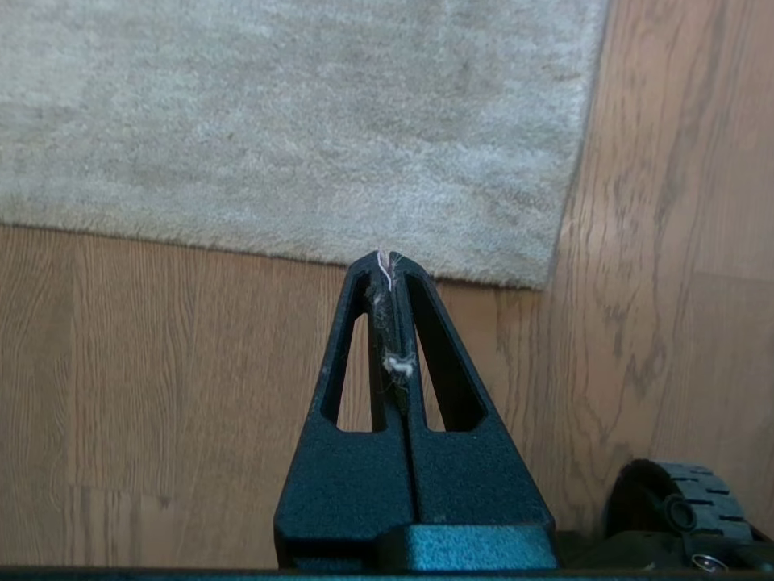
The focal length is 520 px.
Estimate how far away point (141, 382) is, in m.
0.570
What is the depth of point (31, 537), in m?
0.604
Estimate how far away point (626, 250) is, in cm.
54.5
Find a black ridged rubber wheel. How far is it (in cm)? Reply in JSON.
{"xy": [649, 491], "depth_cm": 51.6}
